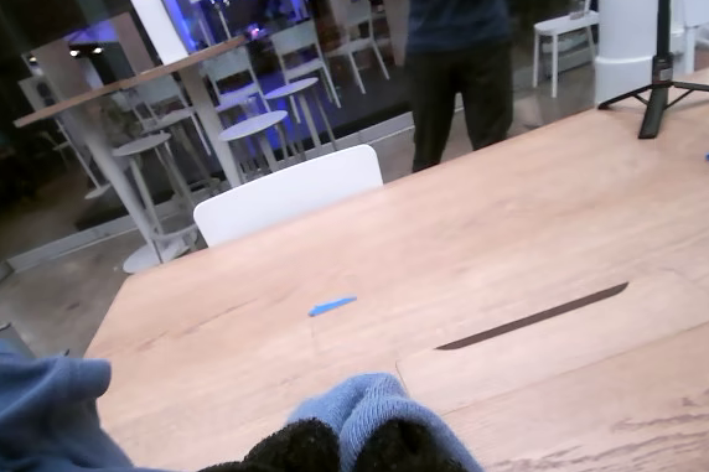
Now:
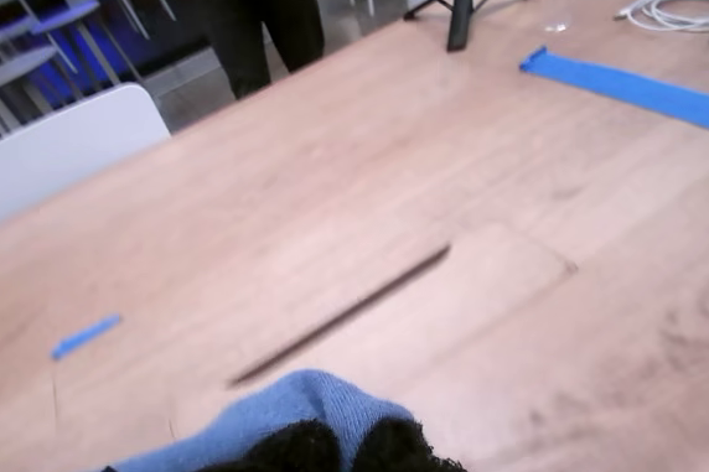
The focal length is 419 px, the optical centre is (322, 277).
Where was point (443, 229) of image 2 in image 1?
[622, 271]
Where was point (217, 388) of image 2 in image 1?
[427, 349]
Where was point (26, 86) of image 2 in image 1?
[260, 137]
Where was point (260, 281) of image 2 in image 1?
[461, 289]
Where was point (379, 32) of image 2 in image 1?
[572, 117]
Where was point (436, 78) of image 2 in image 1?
[626, 159]
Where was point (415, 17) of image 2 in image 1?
[609, 108]
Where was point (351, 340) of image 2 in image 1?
[536, 334]
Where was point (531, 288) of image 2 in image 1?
[695, 319]
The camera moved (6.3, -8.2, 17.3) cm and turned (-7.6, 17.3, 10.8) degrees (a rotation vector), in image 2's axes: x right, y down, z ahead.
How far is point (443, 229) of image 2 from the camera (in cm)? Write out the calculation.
In image 1: (622, 271)
Lens distortion: small
With the camera's turn undone = (622, 271) rotated by (7.6, -17.3, -10.8) degrees = (454, 182)
Parallax in y = 182 − 229 = -47 px
Pixels from centre = 182 − 277 = -95 px
Depth = (focal length × move down − pixels from centre × move ahead) / parallax = (419 × (-8.2) − (-95) × 17.3) / (-47) = (-3435.8 − (-1643.5)) / (-47) = -1792.3 / (-47) = 38.1 cm
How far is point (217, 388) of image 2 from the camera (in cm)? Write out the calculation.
In image 1: (427, 349)
Lens distortion: small
With the camera's turn undone = (427, 349) rotated by (7.6, -17.3, -10.8) degrees = (304, 283)
Parallax in y = 283 − 388 = -105 px
Pixels from centre = 283 − 277 = 6 px
Depth = (focal length × move down − pixels from centre × move ahead) / parallax = (419 × (-8.2) − 6 × 17.3) / (-105) = (-3435.8 − 103.8) / (-105) = -3539.6 / (-105) = 33.7 cm
